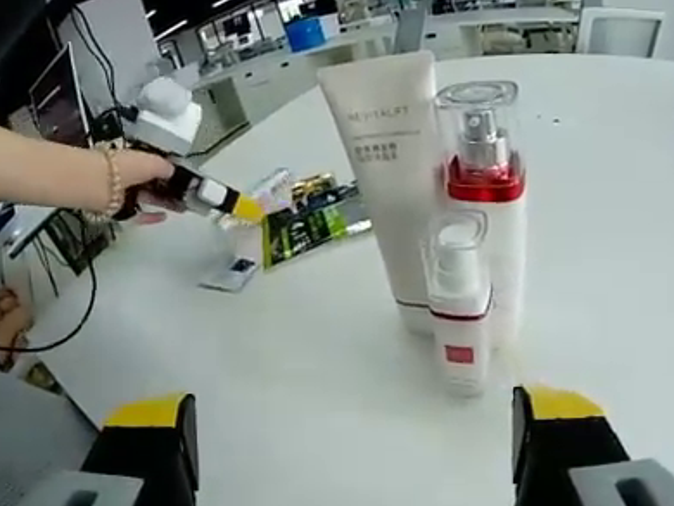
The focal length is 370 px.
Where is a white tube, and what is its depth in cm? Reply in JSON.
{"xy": [379, 97], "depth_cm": 16.6}
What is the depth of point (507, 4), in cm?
378.7
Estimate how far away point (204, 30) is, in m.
4.67
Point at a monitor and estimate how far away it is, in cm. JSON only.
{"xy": [59, 114], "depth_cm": 53.9}
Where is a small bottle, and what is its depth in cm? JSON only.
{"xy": [458, 287], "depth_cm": 15.1}
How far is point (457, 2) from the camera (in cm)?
392.7
